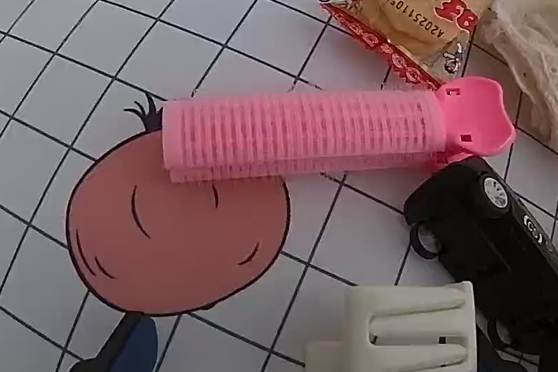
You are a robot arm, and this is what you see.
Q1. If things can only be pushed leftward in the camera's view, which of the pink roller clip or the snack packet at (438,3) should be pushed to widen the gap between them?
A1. the pink roller clip

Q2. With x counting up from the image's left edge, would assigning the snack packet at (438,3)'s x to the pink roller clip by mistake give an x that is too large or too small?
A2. too large

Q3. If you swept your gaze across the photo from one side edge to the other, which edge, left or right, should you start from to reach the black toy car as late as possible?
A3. left

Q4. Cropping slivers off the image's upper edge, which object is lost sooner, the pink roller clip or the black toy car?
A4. the pink roller clip

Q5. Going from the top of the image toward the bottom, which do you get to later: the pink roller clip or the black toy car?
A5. the black toy car

